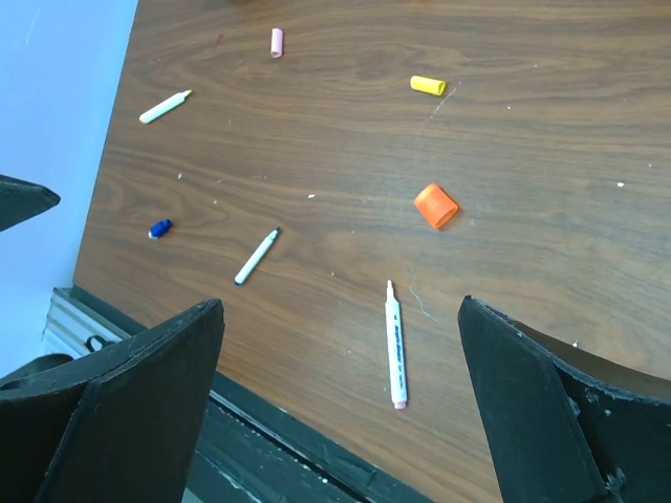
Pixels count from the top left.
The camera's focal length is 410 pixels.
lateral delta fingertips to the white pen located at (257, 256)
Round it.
4 inches to the left.
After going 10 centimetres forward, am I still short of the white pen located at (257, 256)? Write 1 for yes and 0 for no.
1
